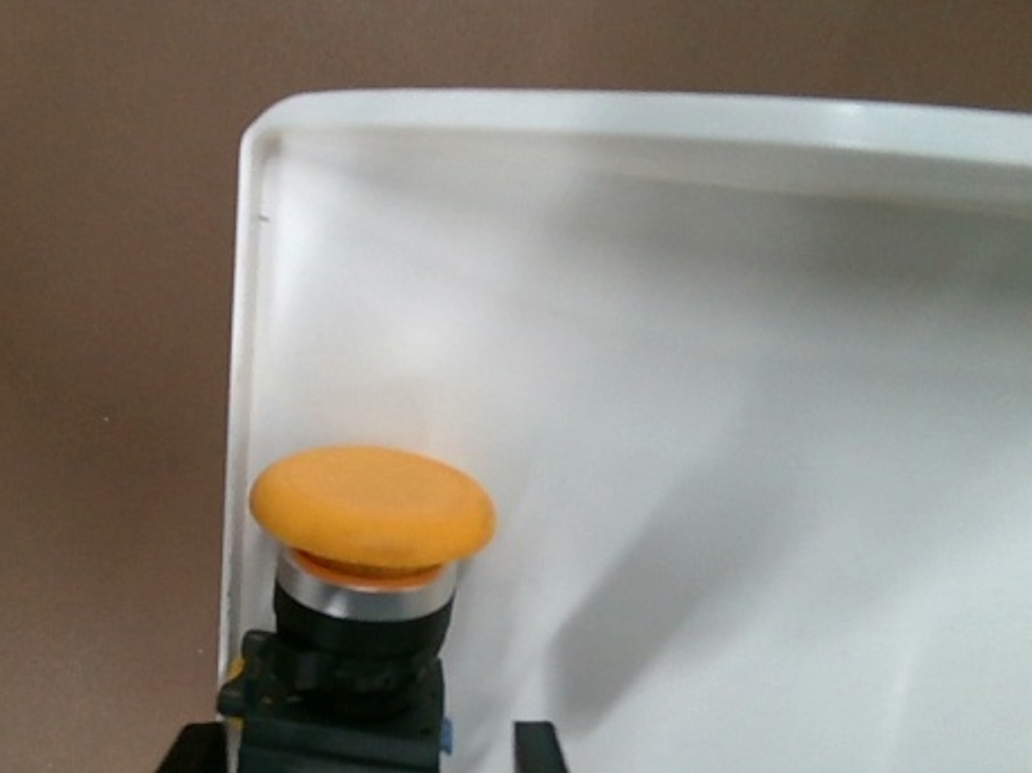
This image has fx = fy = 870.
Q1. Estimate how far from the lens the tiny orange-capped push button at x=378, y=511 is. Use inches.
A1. It's 5.2 in away.

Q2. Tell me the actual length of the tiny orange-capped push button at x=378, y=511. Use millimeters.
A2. It's about 38 mm long.

